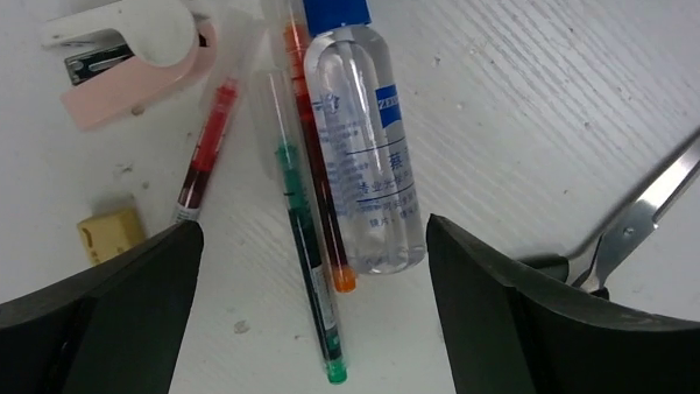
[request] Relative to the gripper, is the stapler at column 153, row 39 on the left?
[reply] yep
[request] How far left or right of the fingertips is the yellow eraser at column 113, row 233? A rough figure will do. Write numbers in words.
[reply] left by eighty-eight millimetres
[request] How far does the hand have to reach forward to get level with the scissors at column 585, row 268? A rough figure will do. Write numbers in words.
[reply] ten millimetres
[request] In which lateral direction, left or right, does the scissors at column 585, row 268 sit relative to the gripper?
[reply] right
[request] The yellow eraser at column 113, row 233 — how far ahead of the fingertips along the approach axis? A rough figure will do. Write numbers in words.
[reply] twenty-five millimetres
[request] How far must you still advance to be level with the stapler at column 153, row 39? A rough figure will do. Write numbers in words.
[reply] fifty-nine millimetres
